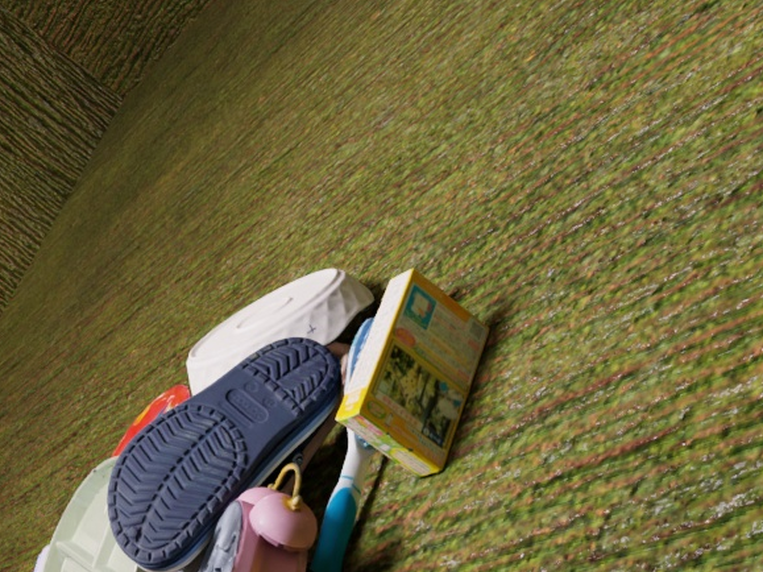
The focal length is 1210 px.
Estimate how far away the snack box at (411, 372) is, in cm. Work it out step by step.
Endpoints: (454, 300), (380, 451)
Physical size: about 13.0 cm
Size in pixels = sqrt((454 - 380)^2 + (451 - 300)^2) = 168 px
Distance from the camera = focal length * physical size / size in pixels = 1210 * 13.0 / 168 = 93.6 cm
